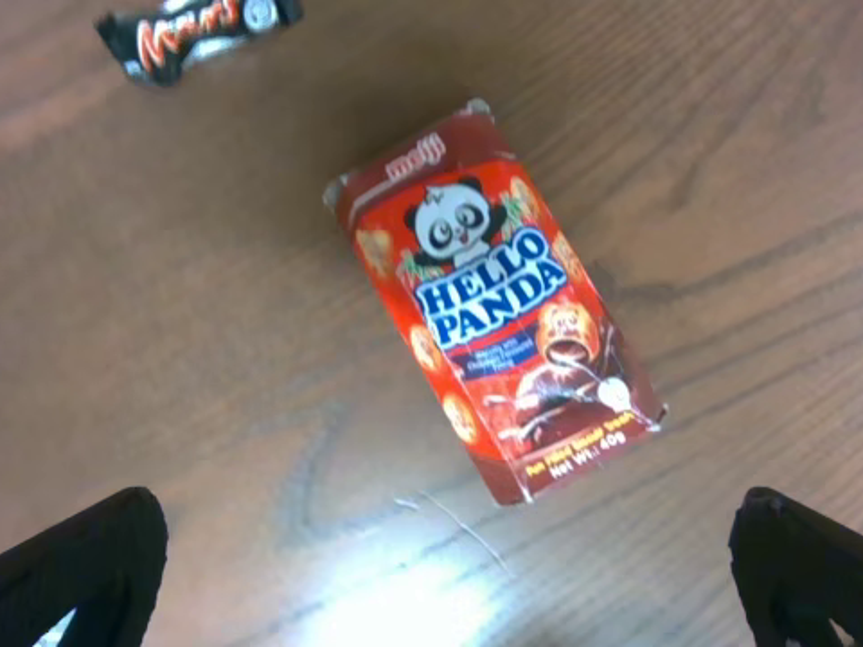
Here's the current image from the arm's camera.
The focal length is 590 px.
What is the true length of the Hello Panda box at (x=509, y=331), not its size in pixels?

0.14 meters.

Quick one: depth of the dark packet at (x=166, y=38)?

0.25 meters.

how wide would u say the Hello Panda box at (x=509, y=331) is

0.07 meters.

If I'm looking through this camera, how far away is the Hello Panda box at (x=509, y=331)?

0.22 meters.

